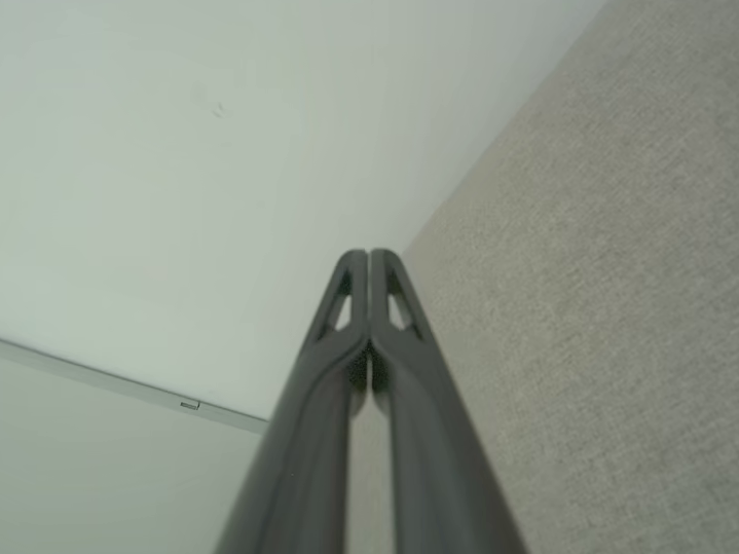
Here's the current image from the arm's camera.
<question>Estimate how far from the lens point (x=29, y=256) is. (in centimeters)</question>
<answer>Looking through the camera, point (x=29, y=256) is about 81.3 centimeters away.</answer>
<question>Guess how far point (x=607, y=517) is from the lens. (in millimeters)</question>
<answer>Point (x=607, y=517) is at a depth of 202 millimeters.</answer>
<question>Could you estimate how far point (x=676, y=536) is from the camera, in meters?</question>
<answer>Point (x=676, y=536) is at a depth of 0.178 meters.</answer>
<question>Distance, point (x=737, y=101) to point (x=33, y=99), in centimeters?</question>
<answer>The distance of point (x=737, y=101) from point (x=33, y=99) is about 74.1 centimeters.</answer>
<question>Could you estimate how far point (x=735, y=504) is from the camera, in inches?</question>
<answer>From the viewpoint of this photo, point (x=735, y=504) is 6.5 inches away.</answer>
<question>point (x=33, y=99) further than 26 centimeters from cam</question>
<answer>Yes.</answer>
